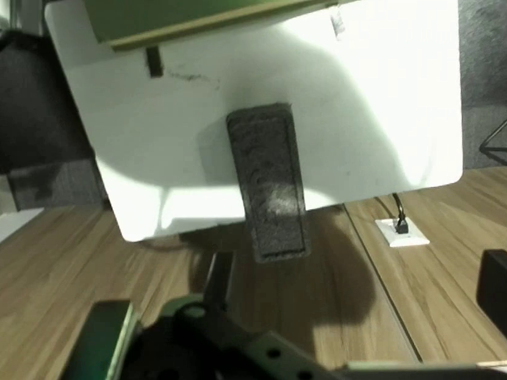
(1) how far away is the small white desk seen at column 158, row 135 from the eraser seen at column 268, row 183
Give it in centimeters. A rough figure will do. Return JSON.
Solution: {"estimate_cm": 10}
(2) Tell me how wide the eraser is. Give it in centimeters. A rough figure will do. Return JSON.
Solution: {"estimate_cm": 5}
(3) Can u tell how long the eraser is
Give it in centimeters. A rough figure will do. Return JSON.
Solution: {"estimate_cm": 12}
